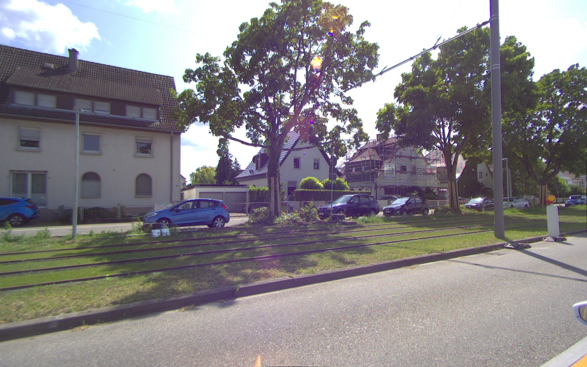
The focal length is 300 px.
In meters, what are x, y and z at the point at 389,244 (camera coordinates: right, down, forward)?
(2.71, 1.63, 8.67)

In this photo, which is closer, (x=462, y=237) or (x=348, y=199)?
(x=462, y=237)

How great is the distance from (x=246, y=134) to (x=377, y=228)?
1070cm

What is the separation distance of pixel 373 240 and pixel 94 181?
20.9 m

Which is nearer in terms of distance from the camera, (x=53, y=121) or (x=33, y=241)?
(x=33, y=241)

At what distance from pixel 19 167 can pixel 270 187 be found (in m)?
16.9

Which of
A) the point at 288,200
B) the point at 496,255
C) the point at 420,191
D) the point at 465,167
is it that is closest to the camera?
the point at 496,255

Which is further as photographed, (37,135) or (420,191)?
(420,191)

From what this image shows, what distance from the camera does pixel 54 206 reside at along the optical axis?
2024 centimetres

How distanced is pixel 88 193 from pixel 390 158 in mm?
34160

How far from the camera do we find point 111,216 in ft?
62.5

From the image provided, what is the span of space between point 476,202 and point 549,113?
12389mm

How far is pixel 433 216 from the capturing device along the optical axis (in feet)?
63.8

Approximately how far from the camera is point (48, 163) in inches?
794

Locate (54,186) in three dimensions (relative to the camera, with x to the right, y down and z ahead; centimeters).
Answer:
(-1626, 3, 2031)

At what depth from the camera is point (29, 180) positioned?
1983cm

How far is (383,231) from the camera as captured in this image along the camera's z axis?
12.0 m

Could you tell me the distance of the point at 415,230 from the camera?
12.3 meters

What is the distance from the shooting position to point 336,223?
1555 centimetres

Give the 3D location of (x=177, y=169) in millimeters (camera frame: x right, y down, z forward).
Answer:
(-9618, -1275, 24431)

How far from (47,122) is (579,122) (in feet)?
152

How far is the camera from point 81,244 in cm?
934

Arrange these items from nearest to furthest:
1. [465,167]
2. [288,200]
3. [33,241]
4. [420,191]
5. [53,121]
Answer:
1. [33,241]
2. [53,121]
3. [288,200]
4. [420,191]
5. [465,167]
